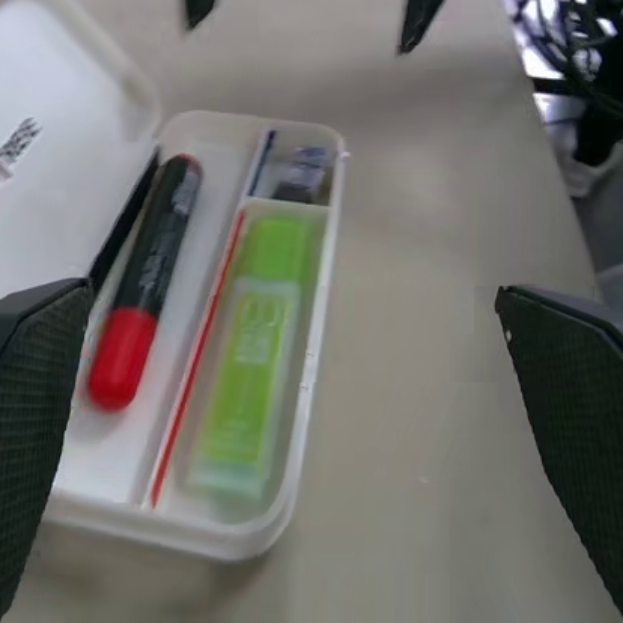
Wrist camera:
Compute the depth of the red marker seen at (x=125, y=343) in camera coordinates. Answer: 19.5 centimetres
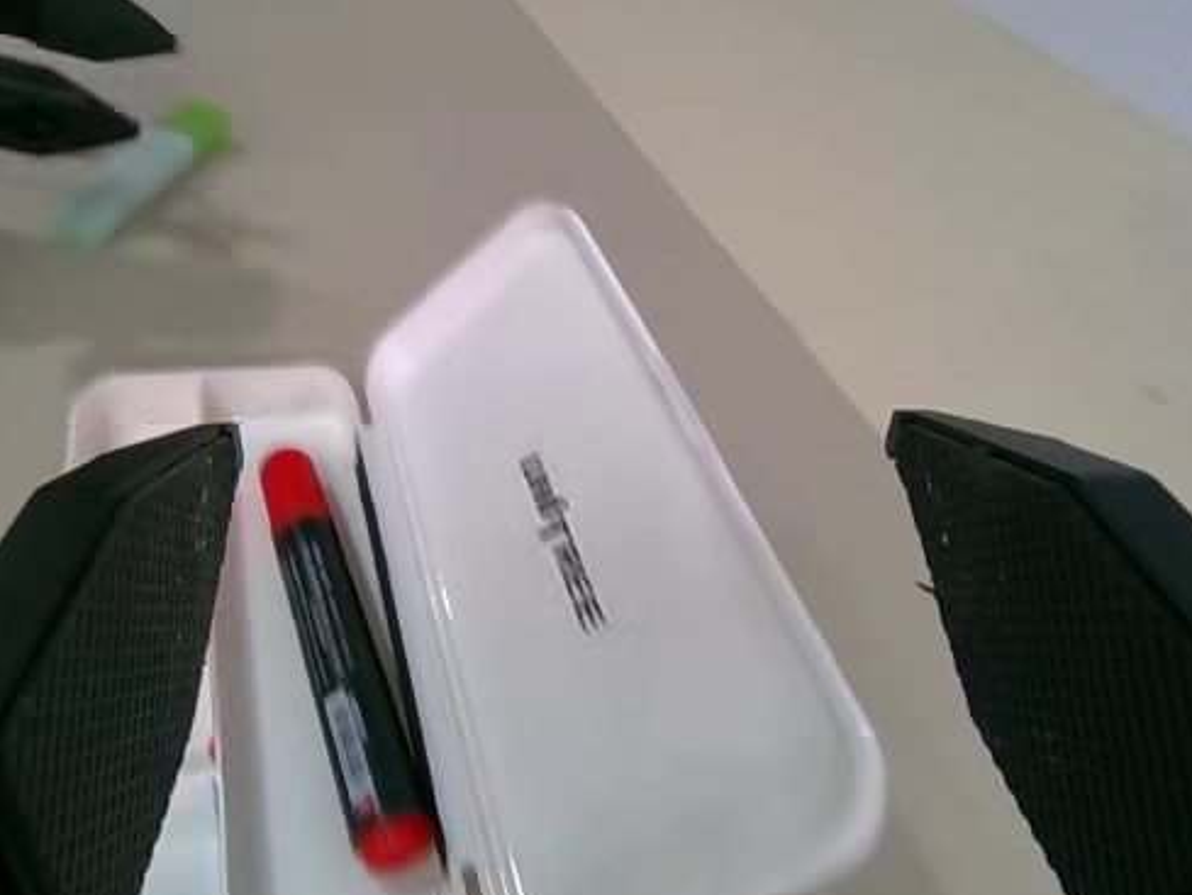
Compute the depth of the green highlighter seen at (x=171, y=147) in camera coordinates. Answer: 45.6 centimetres
